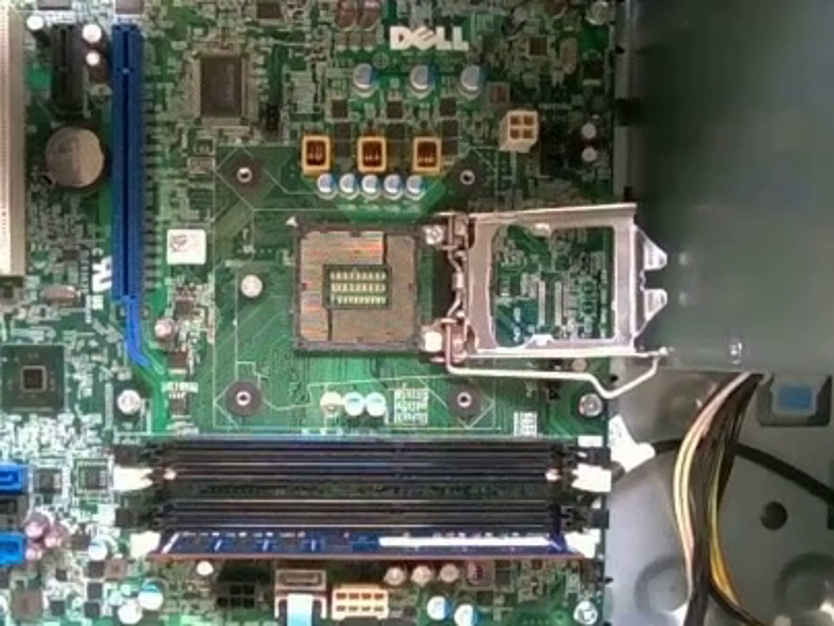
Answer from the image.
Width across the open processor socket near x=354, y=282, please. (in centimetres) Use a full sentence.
To grasp the open processor socket near x=354, y=282, the gripper must open about 4.0 cm.
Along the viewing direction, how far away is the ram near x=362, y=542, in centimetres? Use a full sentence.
From the viewpoint of this photo, the ram near x=362, y=542 is 26.2 cm away.
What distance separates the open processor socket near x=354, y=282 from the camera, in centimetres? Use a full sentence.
The open processor socket near x=354, y=282 has a depth from the camera of 27.6 cm.
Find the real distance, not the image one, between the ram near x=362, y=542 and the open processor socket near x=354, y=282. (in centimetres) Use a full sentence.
The open processor socket near x=354, y=282 lies at a distance from the ram near x=362, y=542 of about 8.6 cm.
